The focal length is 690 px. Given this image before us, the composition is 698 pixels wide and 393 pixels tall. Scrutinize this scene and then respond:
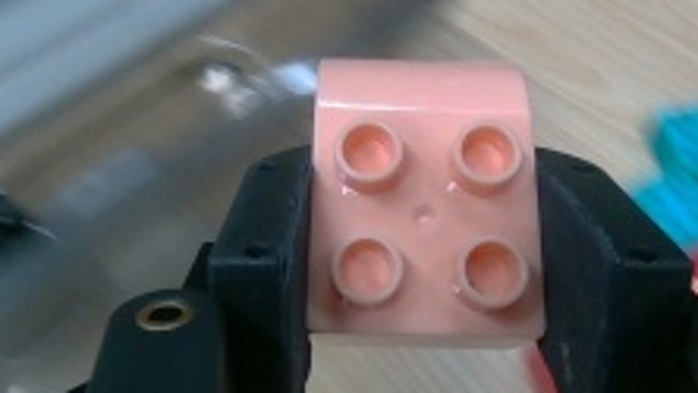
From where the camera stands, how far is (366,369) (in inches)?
10.20

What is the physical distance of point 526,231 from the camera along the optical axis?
10.1 centimetres

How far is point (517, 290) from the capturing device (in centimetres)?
9.5

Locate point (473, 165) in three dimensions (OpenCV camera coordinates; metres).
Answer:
(0.019, -0.005, 0.107)

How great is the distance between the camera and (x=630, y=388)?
78 mm

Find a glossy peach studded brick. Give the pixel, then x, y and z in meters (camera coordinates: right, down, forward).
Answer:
(426, 205), at (0.012, 0.001, 0.103)

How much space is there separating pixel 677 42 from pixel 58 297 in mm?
312

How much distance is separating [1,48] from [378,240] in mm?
307

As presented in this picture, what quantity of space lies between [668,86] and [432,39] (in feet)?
0.381

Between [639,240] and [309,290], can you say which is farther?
[309,290]

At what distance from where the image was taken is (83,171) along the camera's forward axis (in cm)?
30.3

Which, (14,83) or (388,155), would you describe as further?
(14,83)

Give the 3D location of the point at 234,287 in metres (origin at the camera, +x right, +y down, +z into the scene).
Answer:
(-0.013, 0.010, 0.075)

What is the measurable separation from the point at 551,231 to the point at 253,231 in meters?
0.041

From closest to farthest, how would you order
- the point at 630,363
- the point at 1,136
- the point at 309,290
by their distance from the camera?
1. the point at 630,363
2. the point at 309,290
3. the point at 1,136

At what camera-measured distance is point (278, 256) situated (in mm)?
76

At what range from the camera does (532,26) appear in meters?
0.347

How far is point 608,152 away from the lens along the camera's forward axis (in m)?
0.307
